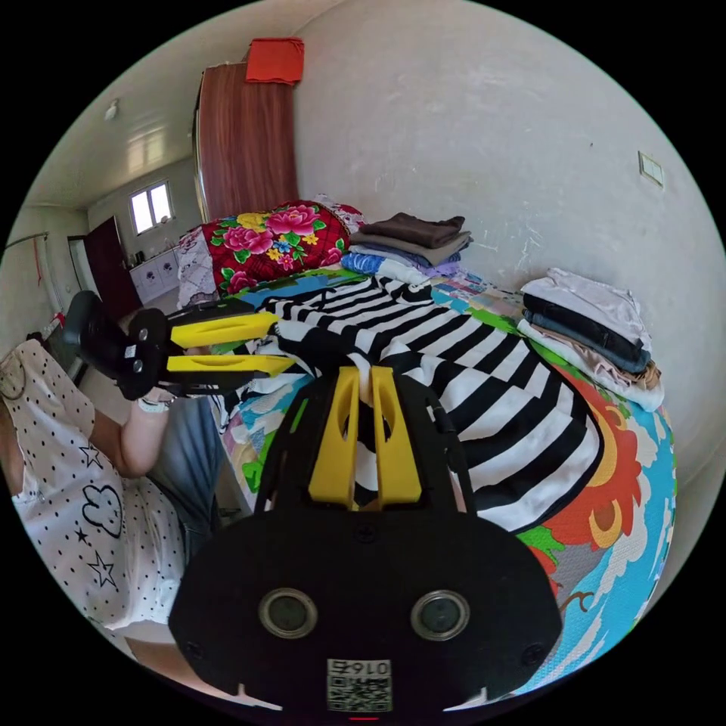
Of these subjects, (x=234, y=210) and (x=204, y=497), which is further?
(x=234, y=210)

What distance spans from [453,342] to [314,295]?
0.544 m

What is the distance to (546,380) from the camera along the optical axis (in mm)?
417

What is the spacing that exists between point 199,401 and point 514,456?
2.728ft

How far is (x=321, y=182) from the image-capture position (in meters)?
1.398

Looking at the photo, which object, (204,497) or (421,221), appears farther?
(421,221)

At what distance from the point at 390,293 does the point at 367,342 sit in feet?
1.292

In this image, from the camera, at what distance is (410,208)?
1060 mm

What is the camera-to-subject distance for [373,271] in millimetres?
958

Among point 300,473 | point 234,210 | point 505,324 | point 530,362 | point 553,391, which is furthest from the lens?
point 234,210

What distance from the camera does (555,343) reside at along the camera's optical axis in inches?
19.86

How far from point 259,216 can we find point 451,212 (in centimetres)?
119.9

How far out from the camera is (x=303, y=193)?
5.250ft

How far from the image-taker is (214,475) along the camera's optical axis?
1.986 ft

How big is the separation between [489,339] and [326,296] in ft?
1.976

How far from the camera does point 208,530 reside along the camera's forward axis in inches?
16.92

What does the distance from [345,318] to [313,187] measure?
1.738 meters

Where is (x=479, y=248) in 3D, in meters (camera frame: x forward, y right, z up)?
(0.918, 0.589, 0.634)

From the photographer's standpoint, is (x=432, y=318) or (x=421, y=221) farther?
(x=421, y=221)

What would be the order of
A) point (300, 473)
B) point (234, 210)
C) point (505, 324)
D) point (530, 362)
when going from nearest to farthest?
1. point (300, 473)
2. point (530, 362)
3. point (505, 324)
4. point (234, 210)

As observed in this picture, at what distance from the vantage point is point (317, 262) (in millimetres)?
1118

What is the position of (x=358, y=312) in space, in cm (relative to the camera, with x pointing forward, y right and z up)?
(69.7, -2.4, 19.2)

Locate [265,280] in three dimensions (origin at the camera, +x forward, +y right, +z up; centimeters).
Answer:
(97.6, -51.6, 46.3)
